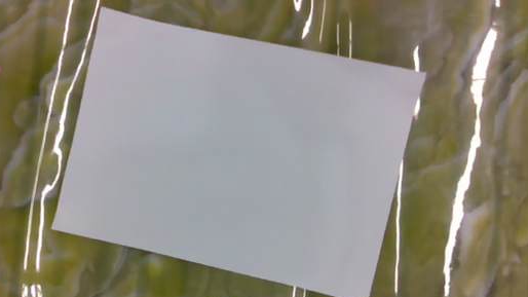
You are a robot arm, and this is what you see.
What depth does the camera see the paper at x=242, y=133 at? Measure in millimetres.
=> 432
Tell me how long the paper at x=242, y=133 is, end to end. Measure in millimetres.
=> 302
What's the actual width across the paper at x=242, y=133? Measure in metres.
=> 0.213
